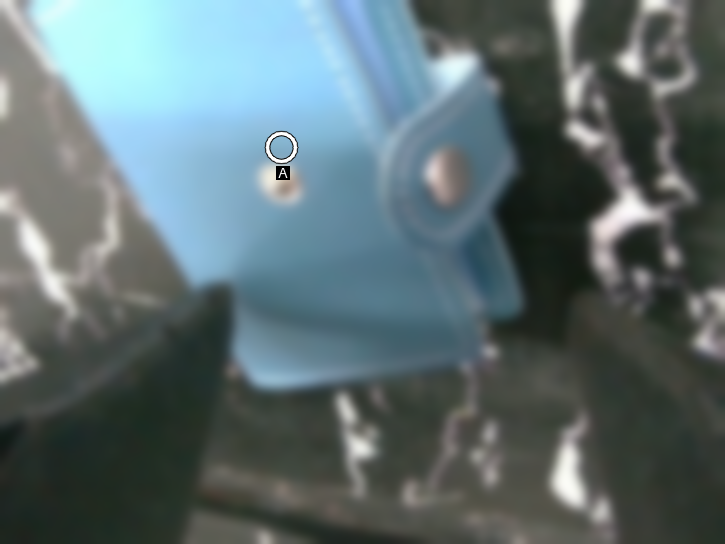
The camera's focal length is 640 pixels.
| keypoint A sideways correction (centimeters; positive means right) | -2 |
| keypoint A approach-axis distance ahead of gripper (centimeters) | 1 |
